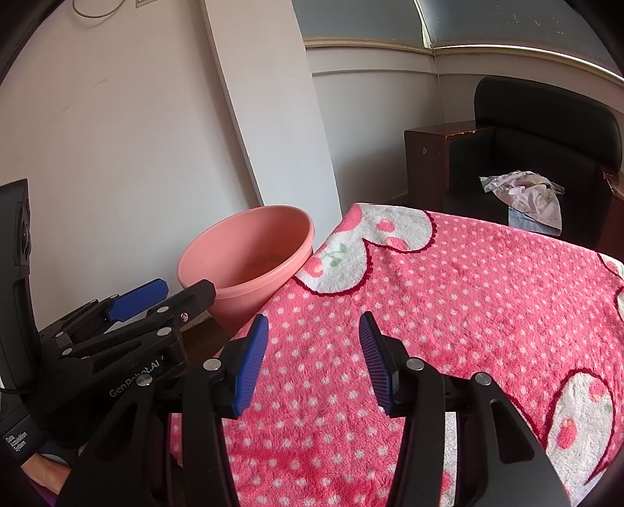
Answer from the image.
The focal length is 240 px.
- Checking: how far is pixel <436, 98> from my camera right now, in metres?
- I'd say 1.129 metres.
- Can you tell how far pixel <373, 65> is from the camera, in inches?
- About 33.8 inches from the camera.
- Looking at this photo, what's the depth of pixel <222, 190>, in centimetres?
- 78.9 centimetres.
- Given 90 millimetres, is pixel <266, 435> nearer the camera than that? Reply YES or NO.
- NO
